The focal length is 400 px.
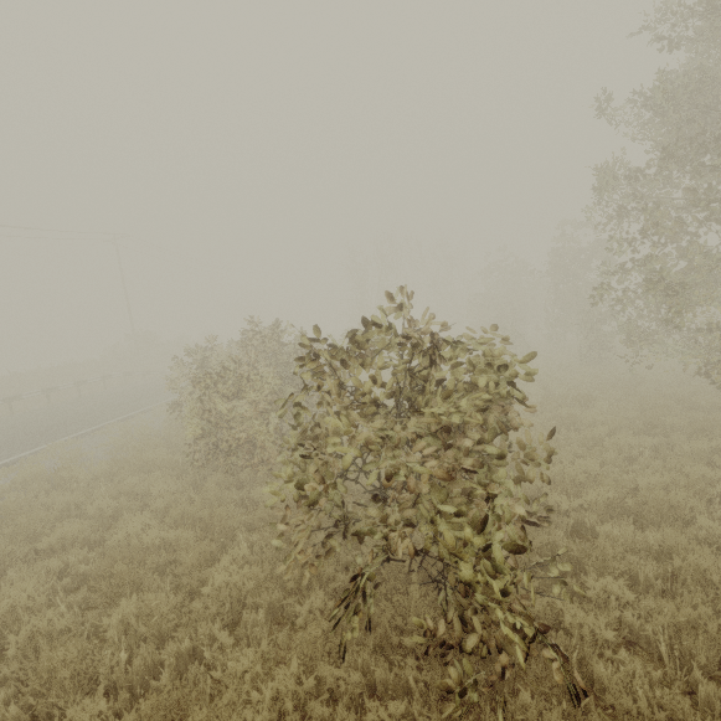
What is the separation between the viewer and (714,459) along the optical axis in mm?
7461

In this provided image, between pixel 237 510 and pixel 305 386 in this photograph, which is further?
pixel 237 510

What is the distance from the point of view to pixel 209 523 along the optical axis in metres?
6.75

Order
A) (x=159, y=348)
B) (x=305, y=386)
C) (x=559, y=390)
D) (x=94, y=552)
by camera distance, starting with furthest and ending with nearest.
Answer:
(x=159, y=348), (x=559, y=390), (x=94, y=552), (x=305, y=386)

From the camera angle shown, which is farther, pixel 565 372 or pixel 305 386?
pixel 565 372

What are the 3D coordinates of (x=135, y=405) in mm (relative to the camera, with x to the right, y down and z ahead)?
(-10427, 2092, 18387)

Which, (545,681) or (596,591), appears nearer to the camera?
(545,681)

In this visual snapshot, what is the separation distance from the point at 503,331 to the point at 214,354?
16663 mm

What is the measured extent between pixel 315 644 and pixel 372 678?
0.68 metres

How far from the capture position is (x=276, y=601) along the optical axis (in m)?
5.04

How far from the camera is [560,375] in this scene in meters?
16.2

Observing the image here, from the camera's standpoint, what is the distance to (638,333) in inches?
503

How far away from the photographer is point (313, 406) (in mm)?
11904

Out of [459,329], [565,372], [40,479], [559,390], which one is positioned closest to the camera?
[40,479]

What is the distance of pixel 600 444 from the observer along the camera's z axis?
27.7 feet

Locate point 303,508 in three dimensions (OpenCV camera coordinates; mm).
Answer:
(-617, 1602, 4268)

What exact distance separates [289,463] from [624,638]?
4.25 metres

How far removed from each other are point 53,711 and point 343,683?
9.26 feet

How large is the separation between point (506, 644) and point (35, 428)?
59.4 ft

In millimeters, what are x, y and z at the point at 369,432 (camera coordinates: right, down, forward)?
(79, 658, 3602)

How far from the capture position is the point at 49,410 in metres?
18.9
